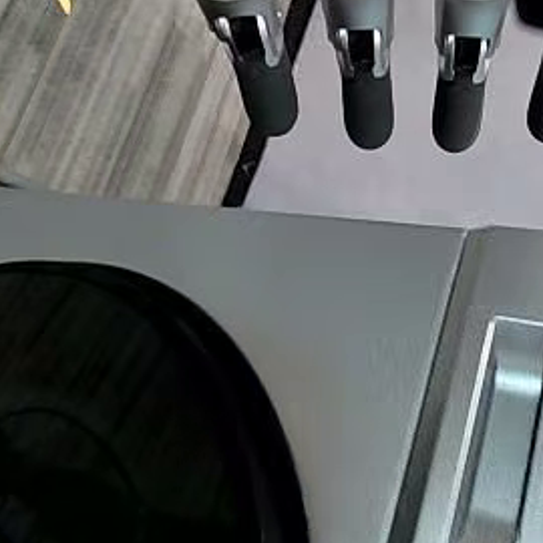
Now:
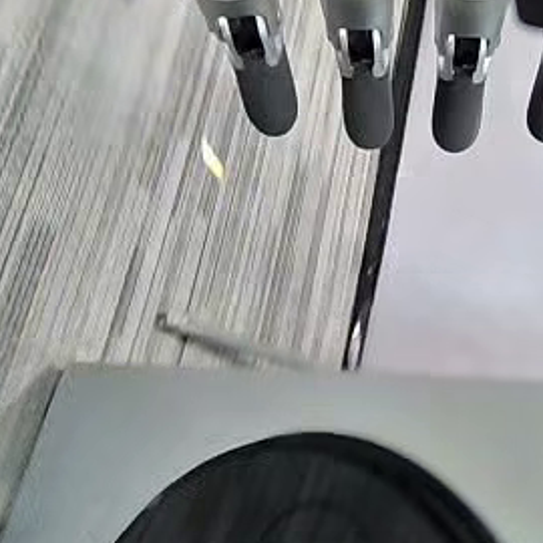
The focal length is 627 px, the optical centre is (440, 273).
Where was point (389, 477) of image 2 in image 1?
[160, 313]
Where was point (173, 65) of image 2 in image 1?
out of view
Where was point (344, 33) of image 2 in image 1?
on the gripper
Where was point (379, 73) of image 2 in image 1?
on the gripper
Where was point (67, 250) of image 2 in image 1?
out of view
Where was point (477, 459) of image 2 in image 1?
[271, 303]
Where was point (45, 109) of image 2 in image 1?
out of view
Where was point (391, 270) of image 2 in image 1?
[269, 169]
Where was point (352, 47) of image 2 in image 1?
on the gripper
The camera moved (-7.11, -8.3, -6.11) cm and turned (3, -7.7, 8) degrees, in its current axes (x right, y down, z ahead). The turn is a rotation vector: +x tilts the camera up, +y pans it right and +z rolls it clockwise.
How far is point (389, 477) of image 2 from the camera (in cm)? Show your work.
Same point in image 1: (160, 313)
Lens distortion: small
With the camera's turn undone = (160, 313) rotated by (-3, 7.7, -8) degrees = (264, 375)
Disparity in x = 264 - 389 = -125 px
Pixels from centre = 264 - 440 = -176 px
Depth = (focal length * move right - pixels from centre * move ahead) / disparity = (627 * (-7.11) - (-176) * (-6.11)) / (-125) = (-4457.97 - 1075.36) / (-125) = -5533.33 / (-125) = 44.3 cm
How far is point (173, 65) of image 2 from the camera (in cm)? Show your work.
Same point in image 1: out of view, so can't triangulate
Depth by eye: about 86.6 cm
